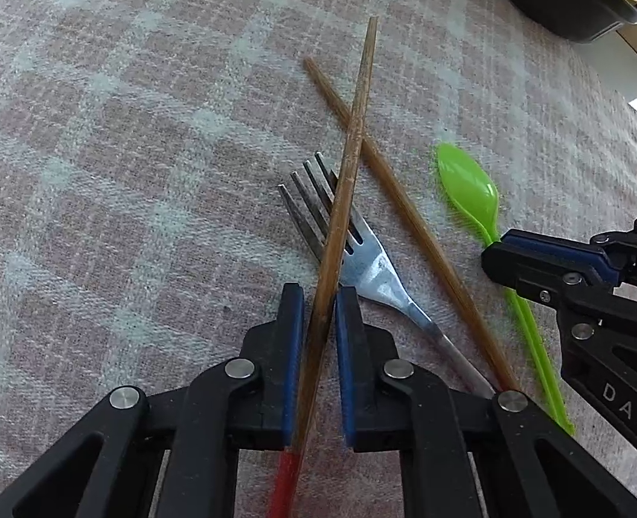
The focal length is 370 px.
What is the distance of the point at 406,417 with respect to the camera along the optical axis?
0.236ft

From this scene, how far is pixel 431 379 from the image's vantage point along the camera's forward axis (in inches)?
3.10

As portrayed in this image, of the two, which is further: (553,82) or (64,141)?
(553,82)

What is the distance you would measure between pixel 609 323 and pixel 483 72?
153 millimetres

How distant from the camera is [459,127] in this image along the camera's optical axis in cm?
16.3

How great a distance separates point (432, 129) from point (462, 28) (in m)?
0.083

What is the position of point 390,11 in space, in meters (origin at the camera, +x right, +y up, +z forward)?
(0.039, 0.129, 0.163)

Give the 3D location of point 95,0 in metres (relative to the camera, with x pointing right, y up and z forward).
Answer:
(-0.107, 0.116, 0.120)

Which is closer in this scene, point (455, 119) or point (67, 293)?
point (67, 293)

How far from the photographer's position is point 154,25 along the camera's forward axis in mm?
127

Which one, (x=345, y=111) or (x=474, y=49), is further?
(x=474, y=49)

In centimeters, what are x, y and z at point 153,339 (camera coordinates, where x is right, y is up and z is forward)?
(-5.5, -2.9, 11.5)

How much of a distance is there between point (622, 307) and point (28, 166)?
0.211 metres

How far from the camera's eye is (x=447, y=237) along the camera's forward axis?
0.152 m

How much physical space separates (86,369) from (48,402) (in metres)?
0.022

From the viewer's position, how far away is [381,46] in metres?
0.158

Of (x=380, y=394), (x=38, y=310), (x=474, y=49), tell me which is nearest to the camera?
(x=380, y=394)

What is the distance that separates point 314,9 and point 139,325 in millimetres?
158

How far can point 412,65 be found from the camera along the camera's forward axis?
16.1cm

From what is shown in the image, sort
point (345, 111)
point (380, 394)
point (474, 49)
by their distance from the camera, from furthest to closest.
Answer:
point (474, 49) > point (345, 111) > point (380, 394)

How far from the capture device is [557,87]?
197mm

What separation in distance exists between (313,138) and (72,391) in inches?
5.21

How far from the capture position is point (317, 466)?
12.4 cm
